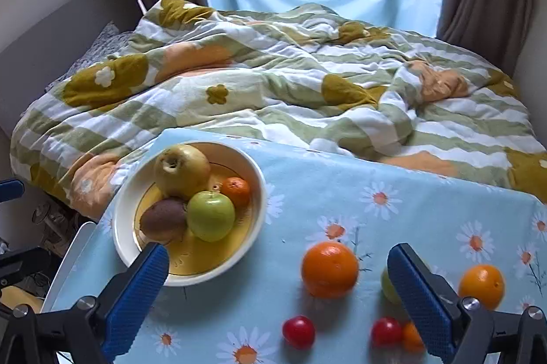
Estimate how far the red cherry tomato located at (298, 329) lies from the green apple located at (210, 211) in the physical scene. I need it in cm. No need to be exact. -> 15
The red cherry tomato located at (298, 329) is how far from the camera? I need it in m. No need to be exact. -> 0.22
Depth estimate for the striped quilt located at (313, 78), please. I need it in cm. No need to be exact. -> 71
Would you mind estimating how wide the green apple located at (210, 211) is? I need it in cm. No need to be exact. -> 5
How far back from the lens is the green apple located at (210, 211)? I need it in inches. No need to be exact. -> 11
